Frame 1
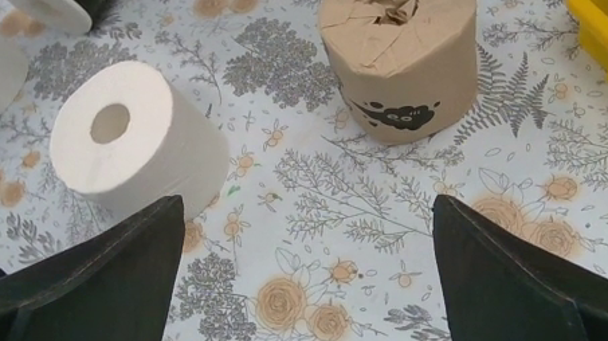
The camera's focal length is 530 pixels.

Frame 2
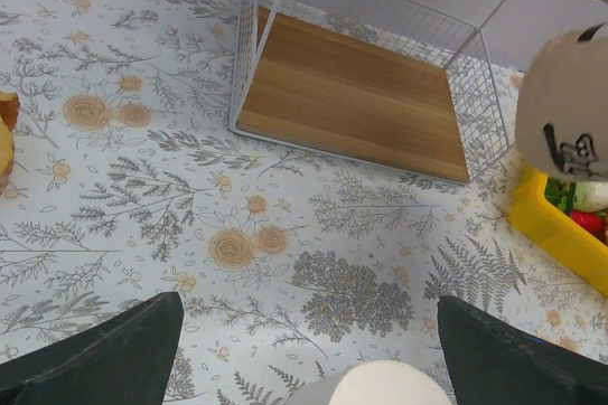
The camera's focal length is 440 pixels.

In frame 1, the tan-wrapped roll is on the right.
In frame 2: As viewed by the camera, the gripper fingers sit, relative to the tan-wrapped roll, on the left.
